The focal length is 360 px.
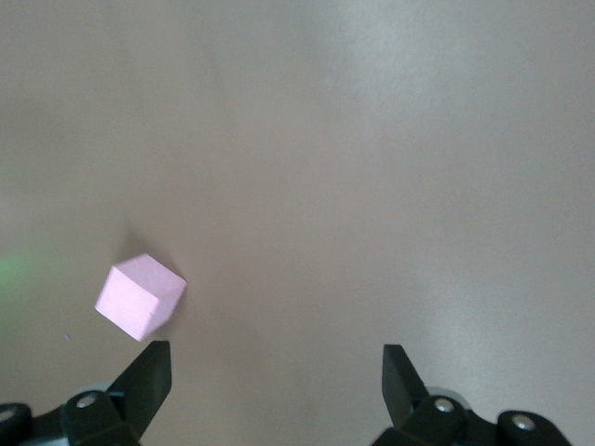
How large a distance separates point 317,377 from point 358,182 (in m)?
0.229

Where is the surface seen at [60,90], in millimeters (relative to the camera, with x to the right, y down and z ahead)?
(-286, -160, 436)

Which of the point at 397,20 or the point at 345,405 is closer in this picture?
the point at 397,20

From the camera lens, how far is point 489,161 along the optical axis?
0.342 metres

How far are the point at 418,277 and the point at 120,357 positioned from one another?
396 mm

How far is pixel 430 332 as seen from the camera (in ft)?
1.244

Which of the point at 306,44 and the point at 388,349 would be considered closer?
the point at 388,349

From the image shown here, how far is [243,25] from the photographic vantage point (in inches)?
14.77

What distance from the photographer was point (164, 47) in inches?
15.67

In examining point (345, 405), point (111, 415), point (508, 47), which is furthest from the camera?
point (345, 405)

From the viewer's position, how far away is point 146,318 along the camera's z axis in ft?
1.276

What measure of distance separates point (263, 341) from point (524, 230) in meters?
0.303

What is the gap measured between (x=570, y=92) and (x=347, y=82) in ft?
0.654

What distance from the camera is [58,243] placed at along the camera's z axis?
472 millimetres

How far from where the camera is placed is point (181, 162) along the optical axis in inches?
16.31

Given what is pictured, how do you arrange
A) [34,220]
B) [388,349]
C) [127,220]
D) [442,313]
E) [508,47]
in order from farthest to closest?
1. [34,220]
2. [127,220]
3. [442,313]
4. [508,47]
5. [388,349]

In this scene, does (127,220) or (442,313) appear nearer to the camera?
(442,313)

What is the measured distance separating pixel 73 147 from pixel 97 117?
52mm

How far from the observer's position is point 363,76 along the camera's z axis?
1.169 feet

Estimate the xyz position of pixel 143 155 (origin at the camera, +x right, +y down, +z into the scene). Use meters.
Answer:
(-0.180, -0.079, 0.424)

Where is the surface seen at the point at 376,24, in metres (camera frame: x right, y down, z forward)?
(0.076, -0.191, 0.347)

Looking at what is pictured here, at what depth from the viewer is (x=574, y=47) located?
314mm

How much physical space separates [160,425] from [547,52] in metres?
0.608
